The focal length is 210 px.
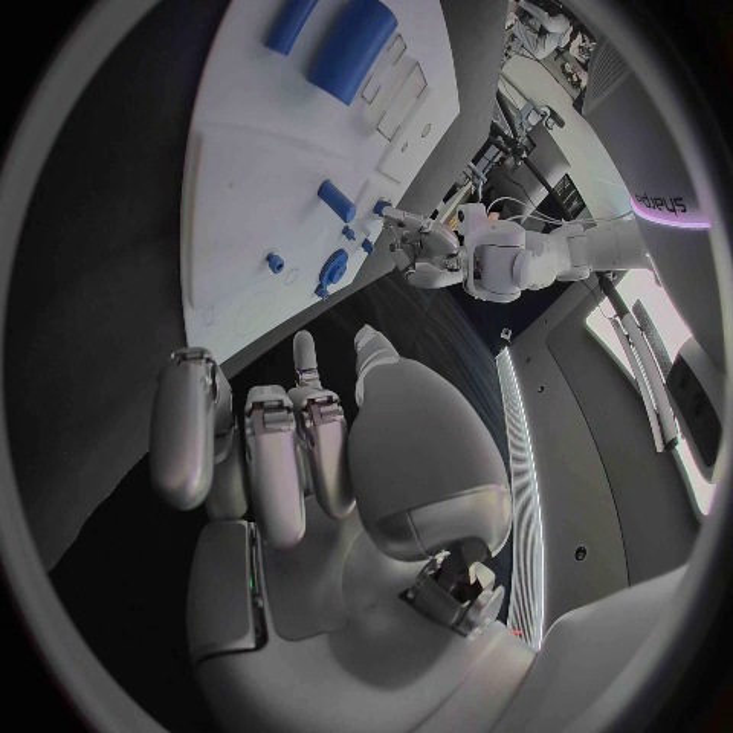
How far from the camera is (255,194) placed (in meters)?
0.111

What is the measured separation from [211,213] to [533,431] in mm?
2224

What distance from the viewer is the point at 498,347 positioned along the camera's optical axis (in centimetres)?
261.0

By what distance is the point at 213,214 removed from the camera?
93 mm

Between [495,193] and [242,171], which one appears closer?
[242,171]

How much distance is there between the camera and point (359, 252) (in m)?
0.392

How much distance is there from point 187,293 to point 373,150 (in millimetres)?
225

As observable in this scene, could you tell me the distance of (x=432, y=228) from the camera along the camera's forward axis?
0.885ft

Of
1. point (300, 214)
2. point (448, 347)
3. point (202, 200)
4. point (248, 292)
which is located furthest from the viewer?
point (448, 347)

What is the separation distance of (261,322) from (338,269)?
0.140m

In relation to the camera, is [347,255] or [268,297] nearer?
[268,297]

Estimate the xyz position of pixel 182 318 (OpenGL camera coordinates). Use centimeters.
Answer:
(-16.0, 3.4, -14.0)

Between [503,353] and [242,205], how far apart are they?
3233 mm

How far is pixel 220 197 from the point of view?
0.090 metres

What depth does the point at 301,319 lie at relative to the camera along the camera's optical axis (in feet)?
1.273

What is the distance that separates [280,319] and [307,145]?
217 mm

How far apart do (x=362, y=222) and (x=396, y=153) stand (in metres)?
0.109

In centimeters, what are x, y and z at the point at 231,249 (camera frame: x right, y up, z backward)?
(-9.7, 6.9, -12.5)

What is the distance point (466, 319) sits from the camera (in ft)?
8.256

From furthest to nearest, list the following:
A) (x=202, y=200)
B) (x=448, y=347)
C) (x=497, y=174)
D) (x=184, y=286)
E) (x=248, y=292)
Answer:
(x=448, y=347)
(x=497, y=174)
(x=248, y=292)
(x=184, y=286)
(x=202, y=200)

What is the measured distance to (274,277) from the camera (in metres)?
0.219

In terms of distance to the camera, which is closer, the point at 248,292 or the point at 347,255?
the point at 248,292

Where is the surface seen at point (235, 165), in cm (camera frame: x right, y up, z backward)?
(-7.3, 9.4, -8.5)
